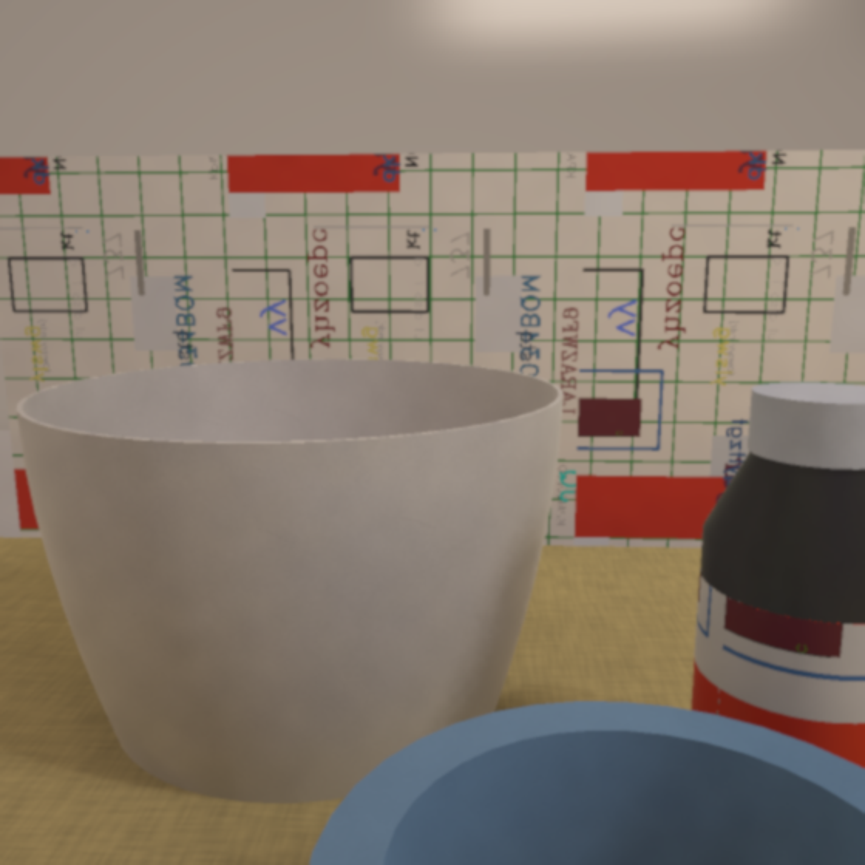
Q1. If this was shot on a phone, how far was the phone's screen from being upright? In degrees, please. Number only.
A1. 11

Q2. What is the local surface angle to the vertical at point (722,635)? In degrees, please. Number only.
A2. 0

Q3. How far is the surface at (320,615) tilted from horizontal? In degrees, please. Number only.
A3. 81

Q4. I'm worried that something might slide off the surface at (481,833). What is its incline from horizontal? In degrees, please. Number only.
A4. 90

